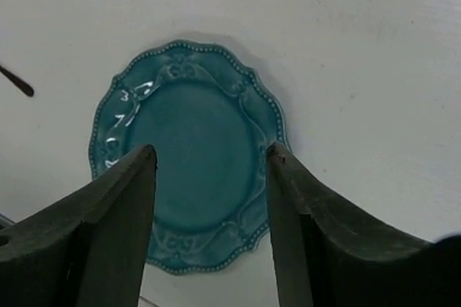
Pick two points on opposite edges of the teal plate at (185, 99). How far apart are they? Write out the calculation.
Real span ≈ 19.8 cm
Edge pixels: (134, 59), (254, 247)
Span in pixels = √((254 − 134)² + (247 − 59)²) = 223 px
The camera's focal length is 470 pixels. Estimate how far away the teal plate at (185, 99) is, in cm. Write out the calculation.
Depth = focal length × real span ÷ span in pixels = 470 × 19.8 ÷ 223 = 41.7 cm
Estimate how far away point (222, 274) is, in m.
0.411
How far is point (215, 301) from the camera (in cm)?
41.4
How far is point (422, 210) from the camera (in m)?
0.340
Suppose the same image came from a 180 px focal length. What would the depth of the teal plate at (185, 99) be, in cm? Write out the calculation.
Depth = focal length × real span ÷ span in pixels = 180 × 19.8 ÷ 223 = 16.0 cm
